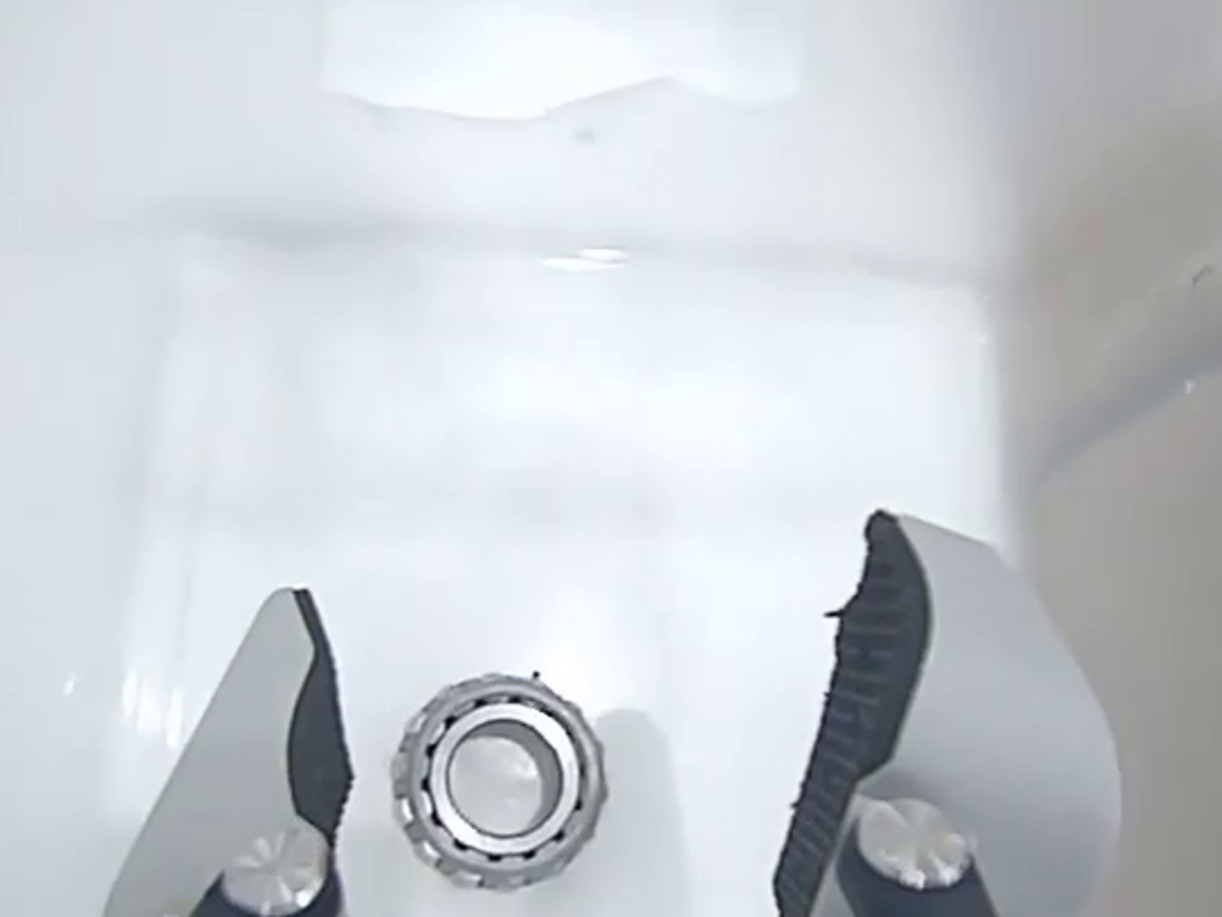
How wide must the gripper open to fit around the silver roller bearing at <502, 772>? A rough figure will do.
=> I'd say 37 millimeters.
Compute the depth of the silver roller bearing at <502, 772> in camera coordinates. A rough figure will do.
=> 193 millimeters or so.
